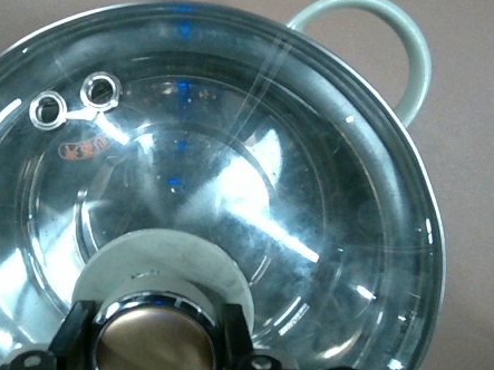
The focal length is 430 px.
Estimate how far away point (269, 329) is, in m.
0.221
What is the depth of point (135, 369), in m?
0.135
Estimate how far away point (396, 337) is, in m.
0.196
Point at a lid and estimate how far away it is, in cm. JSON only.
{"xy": [270, 185], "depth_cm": 21.3}
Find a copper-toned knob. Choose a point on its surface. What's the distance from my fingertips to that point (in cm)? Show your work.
Where the fingertips would meet: at (158, 340), depth ≈ 16.4 cm
Copper-toned knob: at (155, 351), depth ≈ 13.5 cm
Ahead = object depth − fingertip depth = 13.5 − 16.4 = -2.9 cm
Right of the fingertips ≈ 0.1 cm
Down from the fingertips ≈ -0.8 cm
Total distance = √(ahead² + right² + down²) = √((-2.9)² + 0.1² + (-0.8)²) = 3.0 cm
